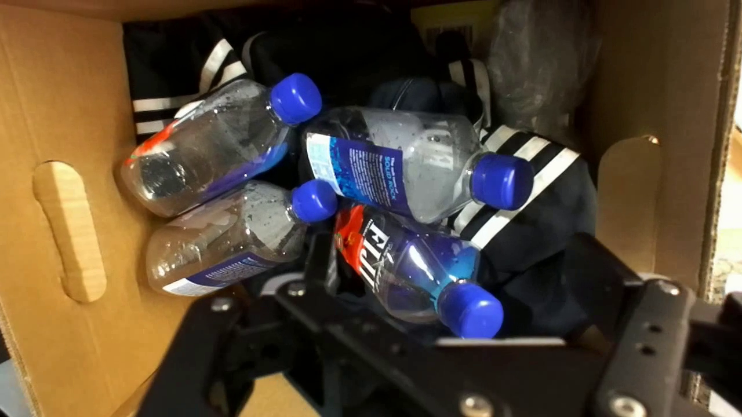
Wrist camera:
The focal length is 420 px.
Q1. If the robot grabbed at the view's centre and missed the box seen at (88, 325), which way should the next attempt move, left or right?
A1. left

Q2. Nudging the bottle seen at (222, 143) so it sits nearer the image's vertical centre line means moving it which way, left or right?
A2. right

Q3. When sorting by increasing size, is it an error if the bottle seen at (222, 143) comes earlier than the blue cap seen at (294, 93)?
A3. yes

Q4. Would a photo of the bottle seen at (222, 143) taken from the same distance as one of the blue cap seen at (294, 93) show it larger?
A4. yes

